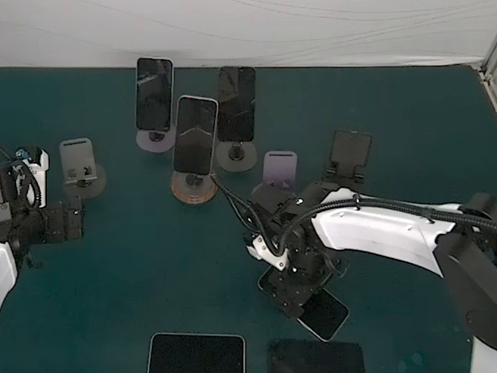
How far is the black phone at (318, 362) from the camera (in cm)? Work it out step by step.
Real span ≈ 14.9 cm
Endpoints: (270, 362), (365, 362)
Span in the image = 365 − 270 = 95 px
Focal length ≈ 540 px
Depth = focal length × real span ÷ span in the image = 540 × 14.9 ÷ 95 = 84.7 cm
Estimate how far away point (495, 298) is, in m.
0.489
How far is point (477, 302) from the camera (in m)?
0.498
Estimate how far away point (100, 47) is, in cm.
123.1
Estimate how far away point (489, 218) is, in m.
0.518
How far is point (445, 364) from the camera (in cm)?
82.9
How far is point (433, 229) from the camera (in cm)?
53.8
